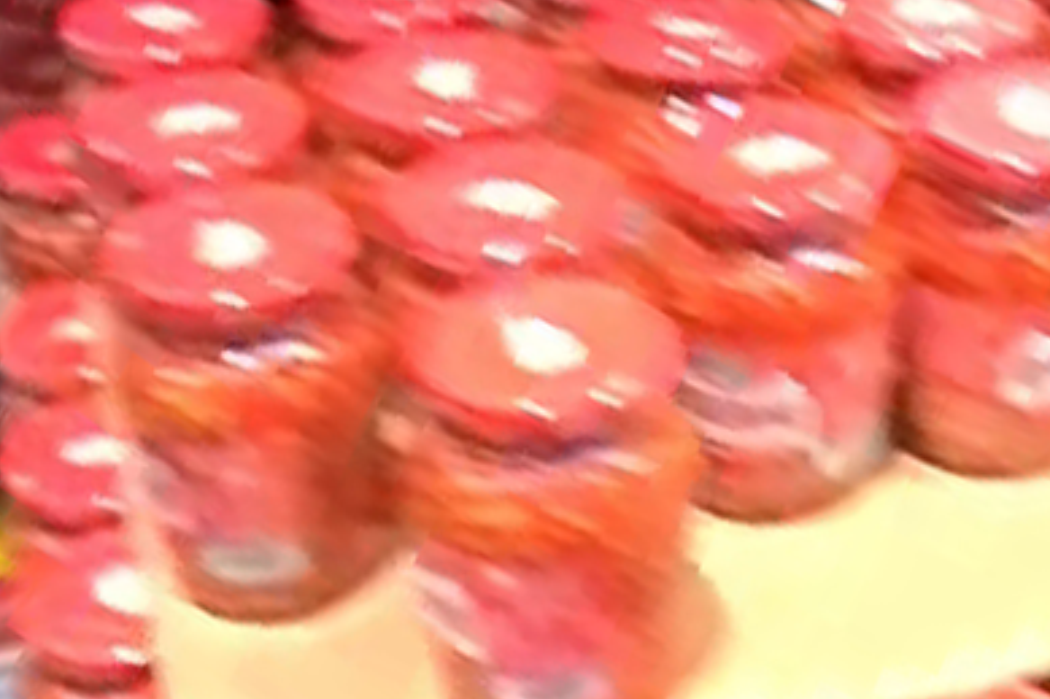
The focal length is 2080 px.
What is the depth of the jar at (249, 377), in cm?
64.2
